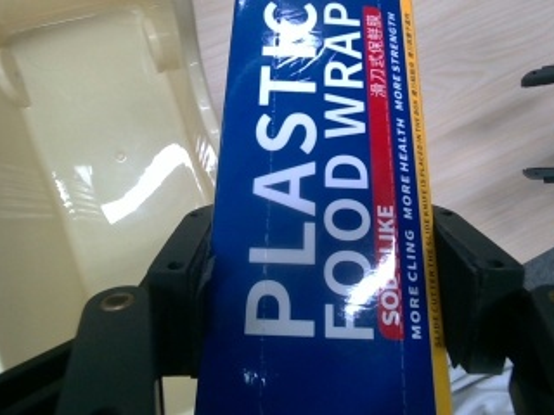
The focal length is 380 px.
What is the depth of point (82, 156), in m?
0.359
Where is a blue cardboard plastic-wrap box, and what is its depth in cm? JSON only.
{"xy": [324, 341], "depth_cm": 8.0}
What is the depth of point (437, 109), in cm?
44.7
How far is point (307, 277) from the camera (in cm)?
8.5
